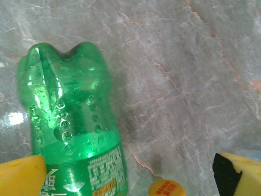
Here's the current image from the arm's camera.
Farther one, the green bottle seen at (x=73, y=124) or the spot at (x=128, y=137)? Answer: The spot at (x=128, y=137).
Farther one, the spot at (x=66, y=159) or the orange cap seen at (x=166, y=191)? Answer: The orange cap seen at (x=166, y=191).
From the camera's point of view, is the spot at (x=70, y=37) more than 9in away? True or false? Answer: False.
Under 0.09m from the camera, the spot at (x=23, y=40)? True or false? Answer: False.
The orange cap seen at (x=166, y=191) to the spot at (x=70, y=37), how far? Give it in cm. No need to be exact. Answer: Roughly 15cm.
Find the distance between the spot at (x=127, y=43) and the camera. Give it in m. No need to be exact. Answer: Roughly 0.15m.
